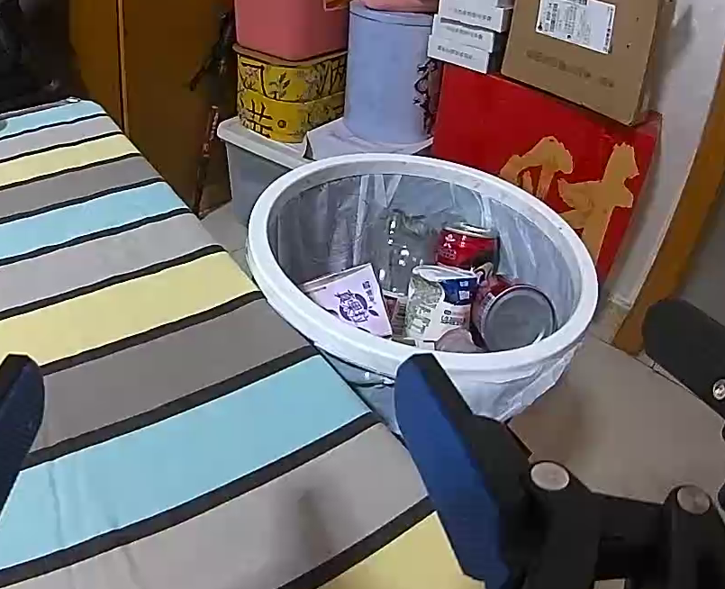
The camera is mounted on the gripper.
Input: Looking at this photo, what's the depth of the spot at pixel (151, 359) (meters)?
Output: Approx. 0.259 m.
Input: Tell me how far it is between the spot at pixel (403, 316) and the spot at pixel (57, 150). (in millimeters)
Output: Approx. 320 mm.
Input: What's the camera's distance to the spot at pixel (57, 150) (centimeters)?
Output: Approx. 40.8 cm.
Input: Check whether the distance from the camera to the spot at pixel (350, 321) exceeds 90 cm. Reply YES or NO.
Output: NO.
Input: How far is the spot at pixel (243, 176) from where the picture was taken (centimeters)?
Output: Approx. 113.7 cm.
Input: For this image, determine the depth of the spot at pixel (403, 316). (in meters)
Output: Approx. 0.428 m.
